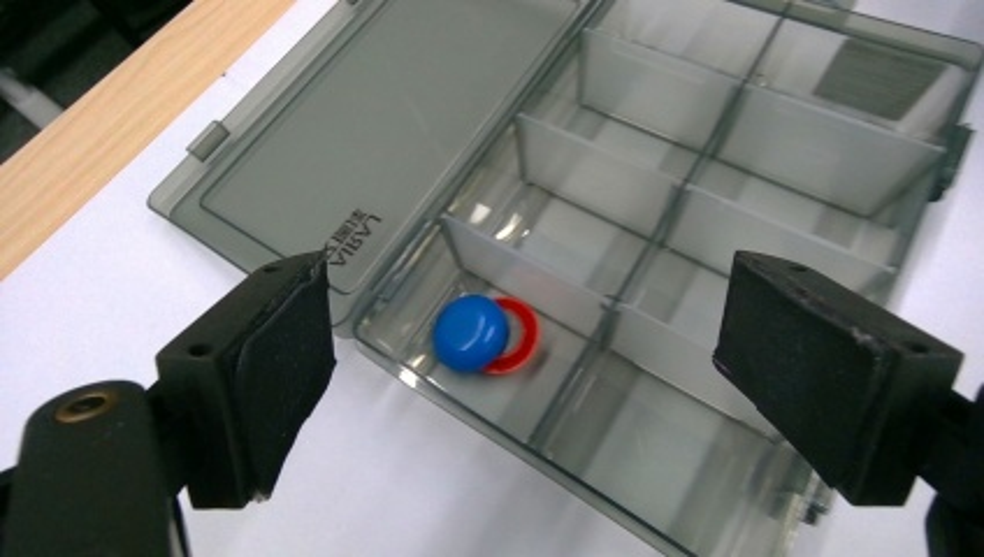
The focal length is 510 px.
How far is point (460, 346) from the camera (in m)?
0.174
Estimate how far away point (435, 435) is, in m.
0.181
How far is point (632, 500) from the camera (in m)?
0.163
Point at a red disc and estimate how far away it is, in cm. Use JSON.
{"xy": [514, 358], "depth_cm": 18.0}
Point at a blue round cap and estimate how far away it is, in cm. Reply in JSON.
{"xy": [472, 323], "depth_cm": 17.6}
